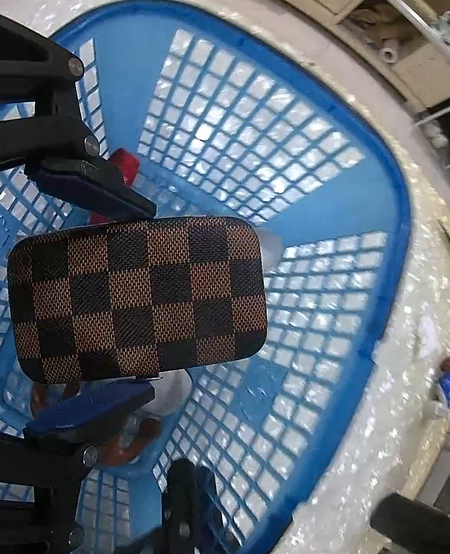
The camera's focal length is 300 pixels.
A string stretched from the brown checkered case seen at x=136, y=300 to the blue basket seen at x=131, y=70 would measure 12.4 centimetres.
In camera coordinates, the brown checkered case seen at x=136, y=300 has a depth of 10.9 centimetres.
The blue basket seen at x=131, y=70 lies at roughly 12.6 centimetres from the camera.
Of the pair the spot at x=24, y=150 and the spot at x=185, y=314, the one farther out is the spot at x=185, y=314.
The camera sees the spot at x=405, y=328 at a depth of 31.8 centimetres.
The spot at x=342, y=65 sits 100.0 centimetres from the camera.
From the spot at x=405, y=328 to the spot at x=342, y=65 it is 126.7 centimetres.
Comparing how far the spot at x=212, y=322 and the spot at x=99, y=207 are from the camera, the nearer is the spot at x=99, y=207.
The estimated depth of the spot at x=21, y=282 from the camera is 9.7 centimetres.
